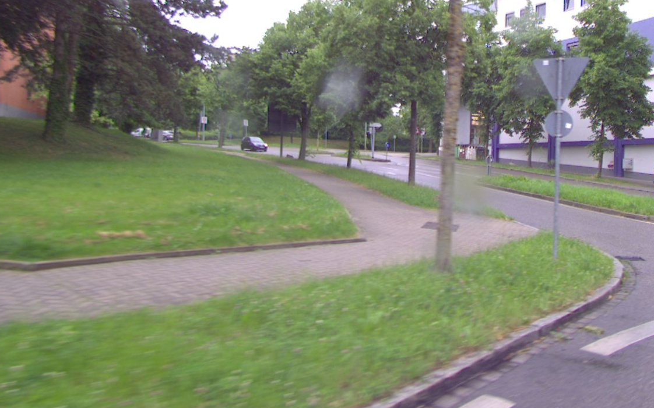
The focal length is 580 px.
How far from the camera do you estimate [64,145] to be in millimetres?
24261

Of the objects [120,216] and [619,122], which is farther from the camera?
[619,122]

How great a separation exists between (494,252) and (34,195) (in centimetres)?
715

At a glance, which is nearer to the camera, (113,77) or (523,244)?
(523,244)

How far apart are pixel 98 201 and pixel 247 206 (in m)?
2.32

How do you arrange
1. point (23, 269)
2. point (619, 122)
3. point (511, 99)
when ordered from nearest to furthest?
point (23, 269) → point (619, 122) → point (511, 99)

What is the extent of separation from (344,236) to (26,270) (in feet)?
16.1

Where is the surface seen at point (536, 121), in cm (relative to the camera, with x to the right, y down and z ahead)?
(1675, -627, 4439)

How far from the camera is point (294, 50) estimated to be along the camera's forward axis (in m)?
39.0

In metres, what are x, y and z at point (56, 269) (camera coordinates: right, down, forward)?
(-2.75, 0.64, 6.34)

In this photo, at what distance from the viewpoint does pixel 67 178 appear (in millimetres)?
13004

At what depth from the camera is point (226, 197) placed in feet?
37.3

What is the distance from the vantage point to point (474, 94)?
49.0 metres

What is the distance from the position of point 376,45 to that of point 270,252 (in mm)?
13954

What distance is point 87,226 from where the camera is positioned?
7.72m

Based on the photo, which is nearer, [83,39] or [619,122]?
[83,39]

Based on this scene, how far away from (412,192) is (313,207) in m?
7.53

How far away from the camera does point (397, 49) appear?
20173 millimetres

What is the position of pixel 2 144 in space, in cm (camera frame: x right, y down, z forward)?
(-1198, -220, 2286)

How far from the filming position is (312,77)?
29.4 meters

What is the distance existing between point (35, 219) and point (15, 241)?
1.13 metres

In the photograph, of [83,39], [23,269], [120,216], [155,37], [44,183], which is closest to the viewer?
[23,269]

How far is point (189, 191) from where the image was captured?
1190cm
